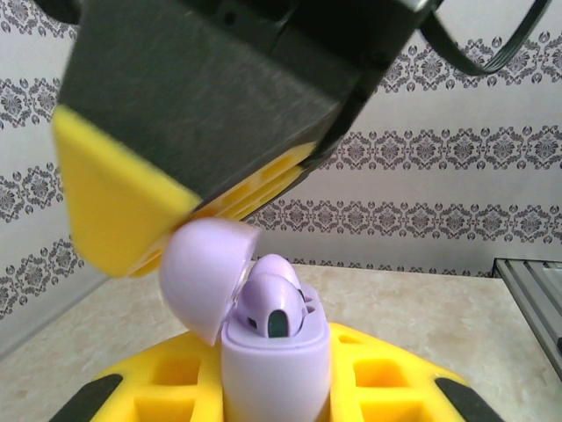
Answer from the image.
When you look at this picture and think about how far things are from the camera, which would you say is nearer, pixel (248, 30) or the purple charging case at (276, 374)?
The purple charging case at (276, 374).

When you look at this picture and think about how far things are from the camera, which would you say is nearer, the purple earbud at (271, 303) or pixel (480, 132)?
The purple earbud at (271, 303).

When you look at this picture and think about how far things are from the camera, which would you say is nearer, pixel (479, 284) or pixel (148, 154)?
Pixel (148, 154).

